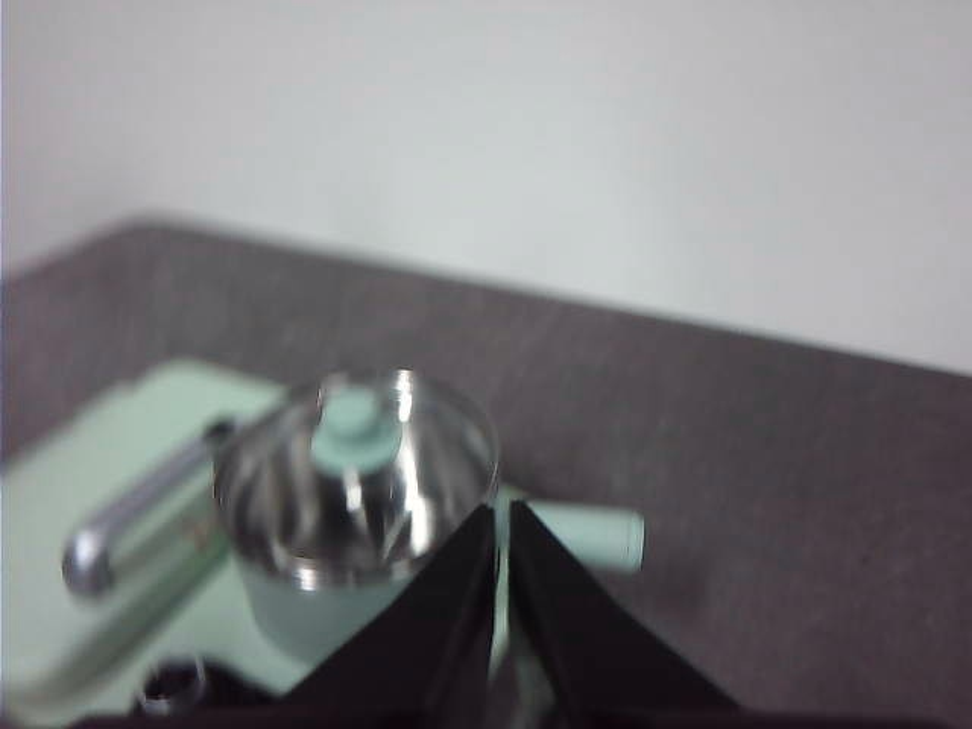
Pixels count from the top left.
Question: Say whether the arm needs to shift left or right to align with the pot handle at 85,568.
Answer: Left for the pot handle at 85,568.

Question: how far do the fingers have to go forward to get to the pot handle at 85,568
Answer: 7.9in ahead.

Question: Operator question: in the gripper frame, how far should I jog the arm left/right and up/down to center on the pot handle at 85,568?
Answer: Move the gripper 8.7in left and 6.5in down.

